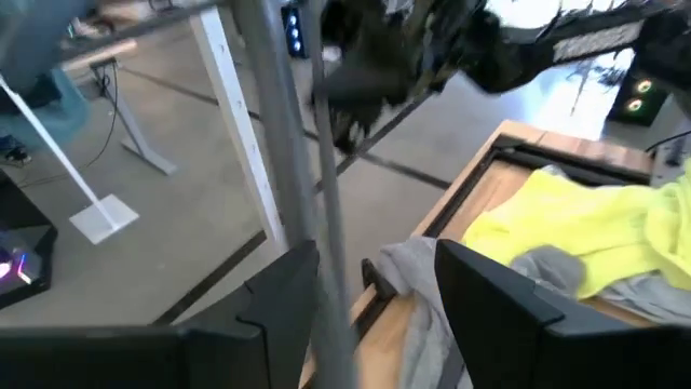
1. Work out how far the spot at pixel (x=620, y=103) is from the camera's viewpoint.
around 2.33 metres
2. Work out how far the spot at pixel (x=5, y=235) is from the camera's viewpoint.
around 1.62 metres
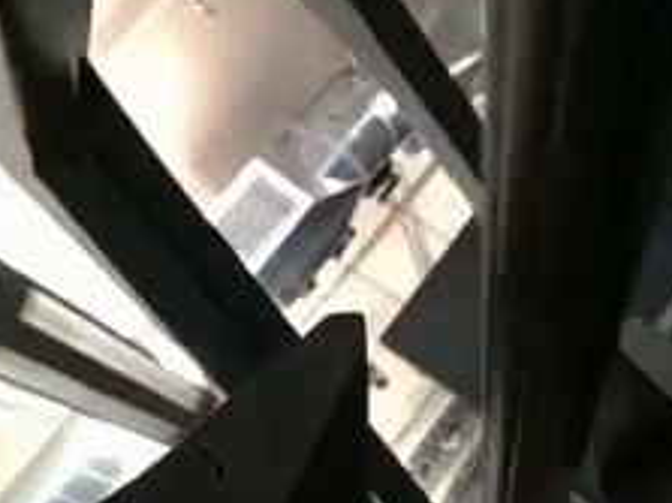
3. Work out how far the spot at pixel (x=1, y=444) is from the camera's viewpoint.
around 3.16 metres
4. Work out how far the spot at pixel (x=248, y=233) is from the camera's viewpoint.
around 3.15 metres
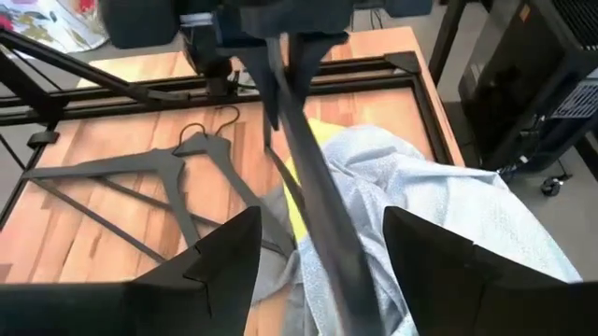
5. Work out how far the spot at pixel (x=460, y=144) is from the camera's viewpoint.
around 1.28 metres
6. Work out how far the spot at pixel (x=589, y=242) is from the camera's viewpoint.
around 1.13 metres
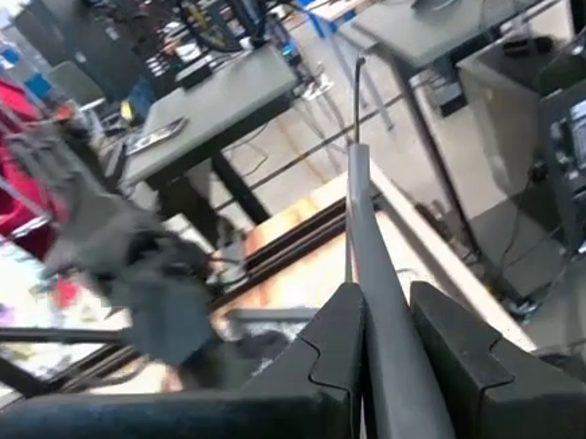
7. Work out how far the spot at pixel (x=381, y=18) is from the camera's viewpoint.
around 0.97 metres
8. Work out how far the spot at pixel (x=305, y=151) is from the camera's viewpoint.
around 2.82 metres
